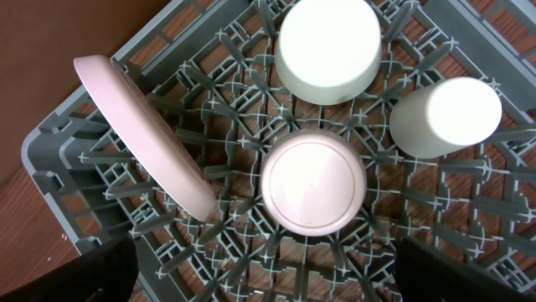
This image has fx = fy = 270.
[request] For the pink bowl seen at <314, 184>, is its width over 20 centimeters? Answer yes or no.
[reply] no
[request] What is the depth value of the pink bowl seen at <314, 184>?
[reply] 26.2 centimeters
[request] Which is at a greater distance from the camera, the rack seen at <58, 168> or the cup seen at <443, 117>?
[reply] the rack
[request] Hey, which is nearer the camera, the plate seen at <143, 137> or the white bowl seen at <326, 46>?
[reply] the plate
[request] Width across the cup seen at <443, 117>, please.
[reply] 6.0 centimeters
